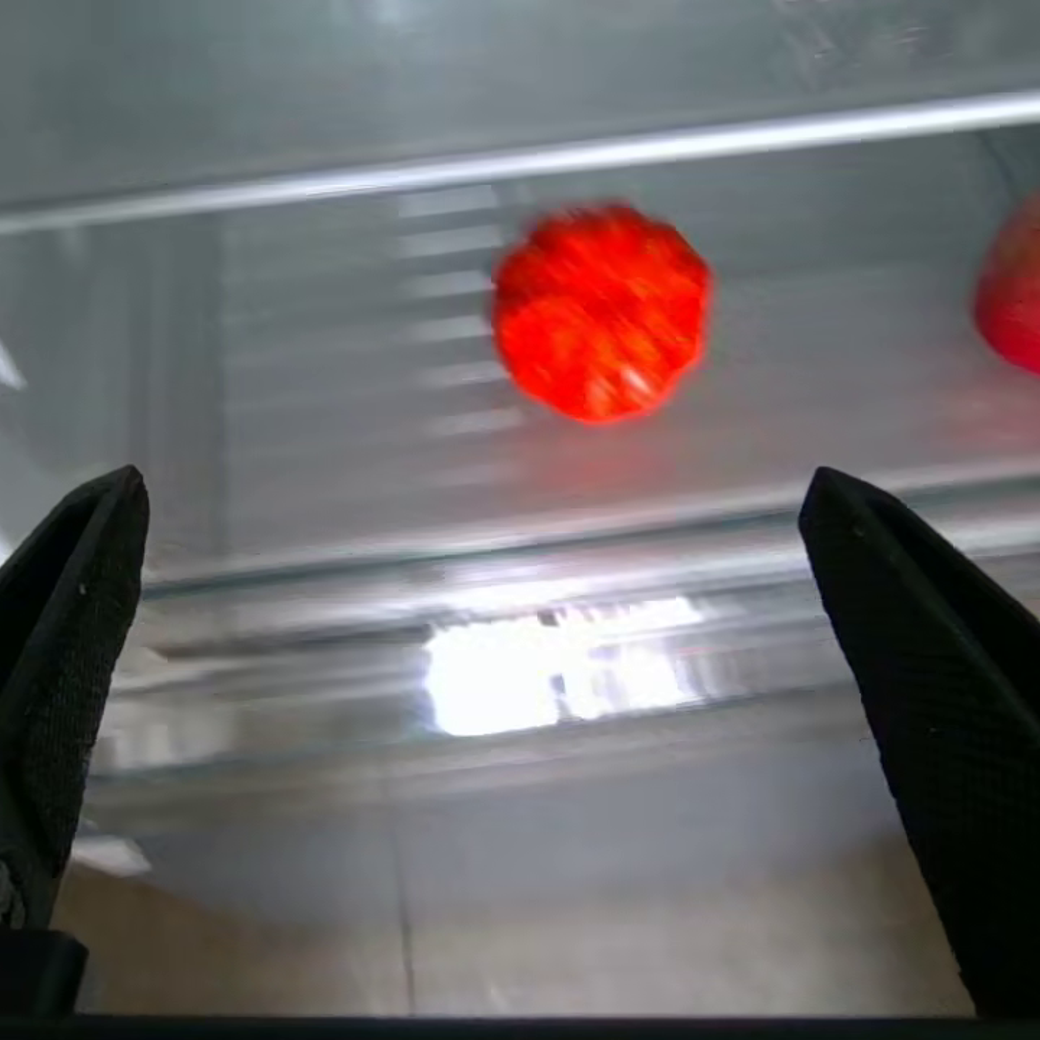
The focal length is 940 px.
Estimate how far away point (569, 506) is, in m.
0.386
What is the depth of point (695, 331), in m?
0.366
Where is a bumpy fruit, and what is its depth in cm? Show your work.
Location: (600, 309)
Edges: (601, 205), (601, 423)
Apparent span = 423 - 205 = 218 px
Physical span ≈ 8.3 cm
Depth = focal length × physical span / apparent span = 940 × 8.3 / 218 = 35.8 cm
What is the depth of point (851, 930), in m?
1.054
